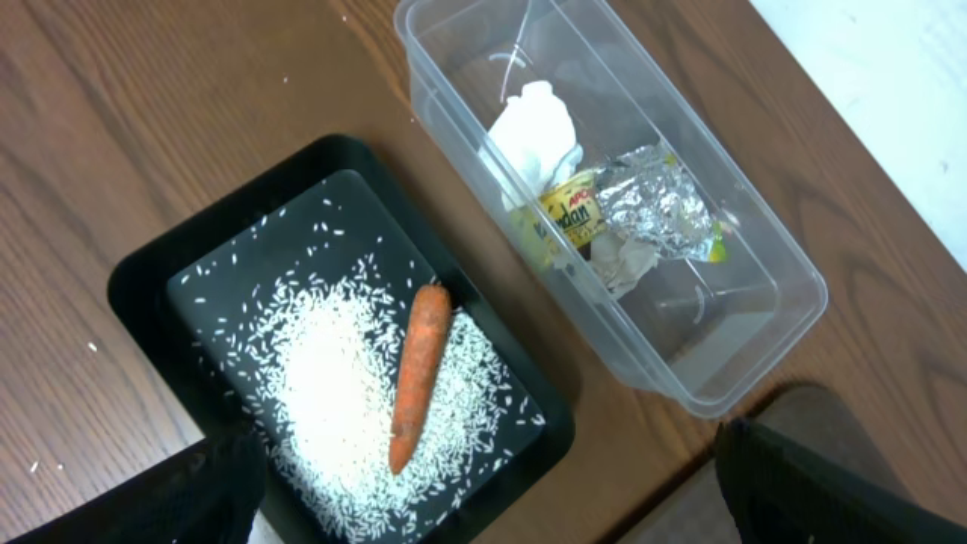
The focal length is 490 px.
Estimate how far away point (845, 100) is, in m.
0.460
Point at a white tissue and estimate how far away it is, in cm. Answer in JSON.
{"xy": [532, 130], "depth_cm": 37.7}
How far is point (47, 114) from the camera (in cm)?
34.3
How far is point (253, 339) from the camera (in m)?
0.339
